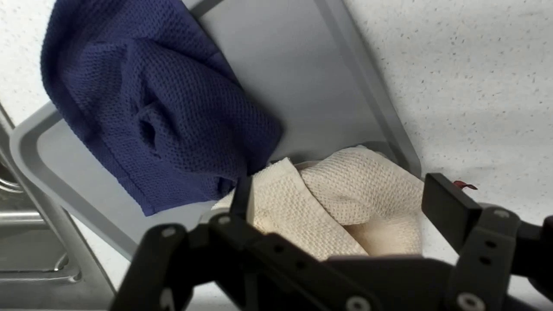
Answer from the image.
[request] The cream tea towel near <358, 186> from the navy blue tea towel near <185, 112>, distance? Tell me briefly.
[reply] Just about 17.2 centimetres.
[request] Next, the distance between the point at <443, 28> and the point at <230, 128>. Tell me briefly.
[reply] Around 21.0 centimetres, point to point.
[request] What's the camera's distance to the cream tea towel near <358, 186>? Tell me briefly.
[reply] 30.3 centimetres from the camera.
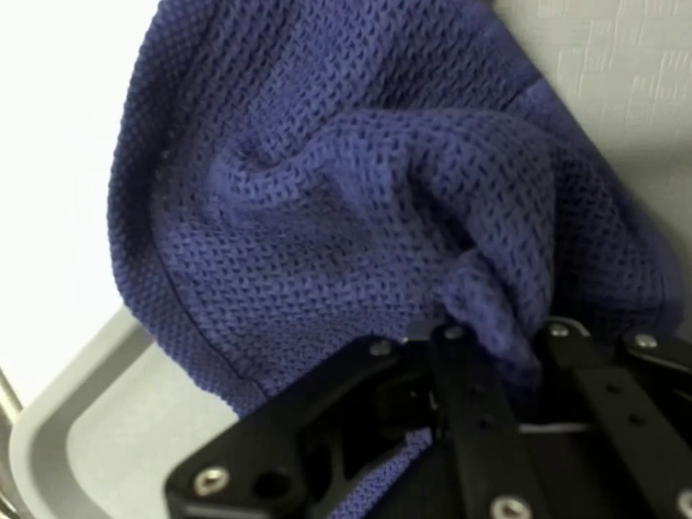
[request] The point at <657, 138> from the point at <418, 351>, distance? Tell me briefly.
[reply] Just about 11.6 centimetres.
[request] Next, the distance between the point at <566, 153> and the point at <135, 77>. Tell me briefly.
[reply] Around 14.5 centimetres, point to point.
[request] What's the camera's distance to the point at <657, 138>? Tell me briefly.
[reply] 17.0 centimetres from the camera.
